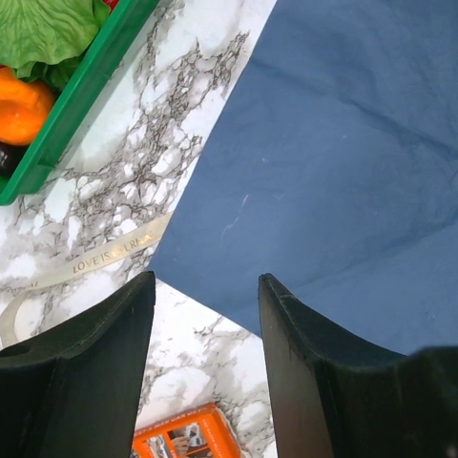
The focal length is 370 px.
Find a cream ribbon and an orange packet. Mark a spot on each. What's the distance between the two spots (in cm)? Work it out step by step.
Cream ribbon: at (119, 248), depth ≈ 44.8 cm
Orange packet: at (200, 433), depth ≈ 41.5 cm
Difference in the image plane ≈ 22.8 cm
Depth difference = 44.8 - 41.5 = 3.3 cm
Distance = √(difference in the image plane² + depth difference²) = √(22.8² + 3.3²) = 23.0 cm
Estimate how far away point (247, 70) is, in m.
0.41
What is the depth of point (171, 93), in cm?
42.5
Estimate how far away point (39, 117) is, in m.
0.41
